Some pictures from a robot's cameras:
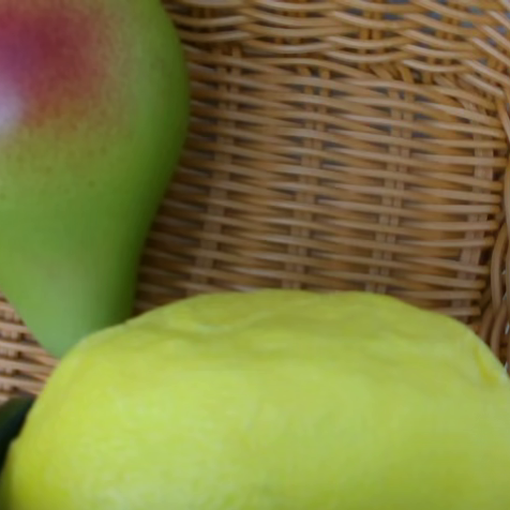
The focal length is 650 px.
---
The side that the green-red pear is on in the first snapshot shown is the left.
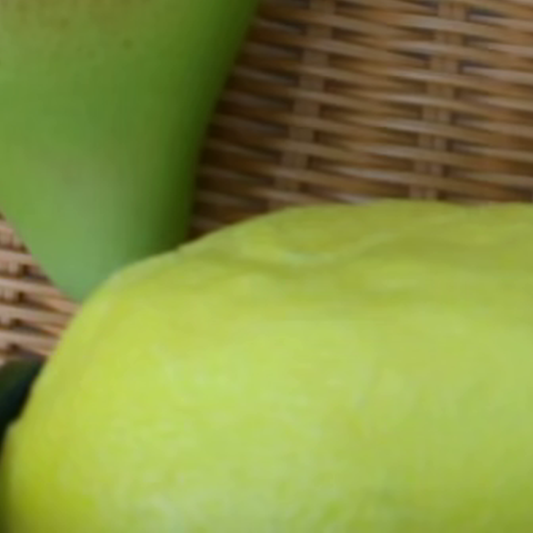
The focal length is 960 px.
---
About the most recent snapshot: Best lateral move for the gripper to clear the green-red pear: right.
